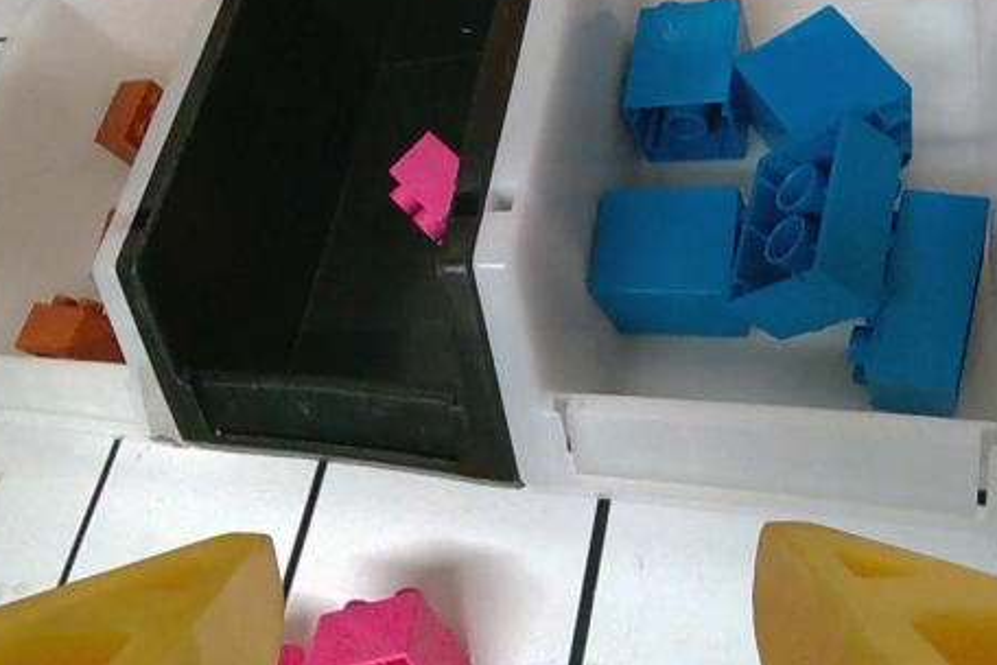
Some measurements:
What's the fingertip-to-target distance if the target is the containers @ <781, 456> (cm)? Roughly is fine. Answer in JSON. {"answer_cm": 11}
